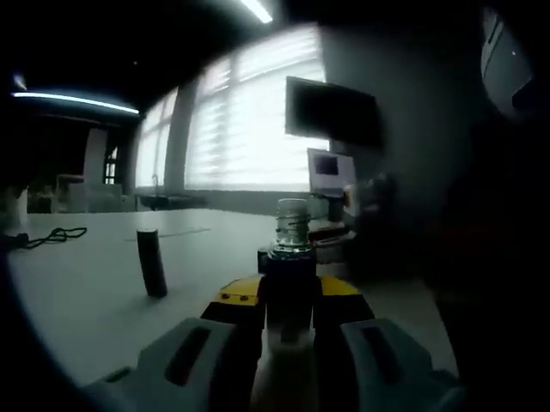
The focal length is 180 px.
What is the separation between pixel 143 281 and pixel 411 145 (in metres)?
1.294

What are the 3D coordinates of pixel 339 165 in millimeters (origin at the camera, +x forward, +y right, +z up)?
(1041, 347, 220)

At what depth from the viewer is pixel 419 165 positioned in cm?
86.4

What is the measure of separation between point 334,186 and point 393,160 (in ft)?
1.389

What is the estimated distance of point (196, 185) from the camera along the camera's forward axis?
1.893 m

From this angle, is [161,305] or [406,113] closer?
[161,305]

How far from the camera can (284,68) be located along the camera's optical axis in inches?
51.98

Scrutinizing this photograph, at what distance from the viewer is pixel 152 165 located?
2.551 meters

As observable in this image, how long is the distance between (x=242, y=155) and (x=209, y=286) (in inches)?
57.47

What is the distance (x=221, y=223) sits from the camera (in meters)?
0.652

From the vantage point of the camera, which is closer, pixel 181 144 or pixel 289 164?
pixel 289 164

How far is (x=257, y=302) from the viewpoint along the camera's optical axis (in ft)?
0.273

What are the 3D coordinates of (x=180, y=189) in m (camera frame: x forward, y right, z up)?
(2.070, -1.273, 0.162)

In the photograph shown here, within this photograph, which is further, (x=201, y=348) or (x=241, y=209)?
(x=241, y=209)

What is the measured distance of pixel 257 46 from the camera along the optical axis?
1.447 metres

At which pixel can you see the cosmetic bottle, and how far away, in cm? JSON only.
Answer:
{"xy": [291, 258], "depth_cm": 10.0}

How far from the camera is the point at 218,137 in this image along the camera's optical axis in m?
1.698

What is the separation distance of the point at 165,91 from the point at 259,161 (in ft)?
8.936
